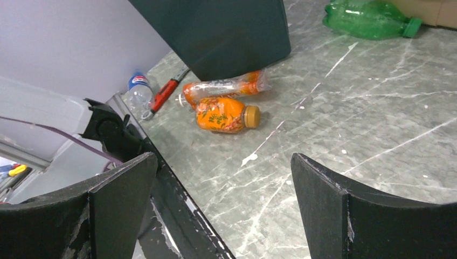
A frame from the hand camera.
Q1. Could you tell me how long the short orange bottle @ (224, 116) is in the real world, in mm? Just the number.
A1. 120

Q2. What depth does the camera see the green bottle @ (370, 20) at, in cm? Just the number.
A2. 41.3

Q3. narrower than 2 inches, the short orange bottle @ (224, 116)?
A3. no

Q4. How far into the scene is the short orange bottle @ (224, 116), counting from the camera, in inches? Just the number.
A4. 16.9

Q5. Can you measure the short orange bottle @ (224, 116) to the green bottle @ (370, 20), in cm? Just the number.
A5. 31.3

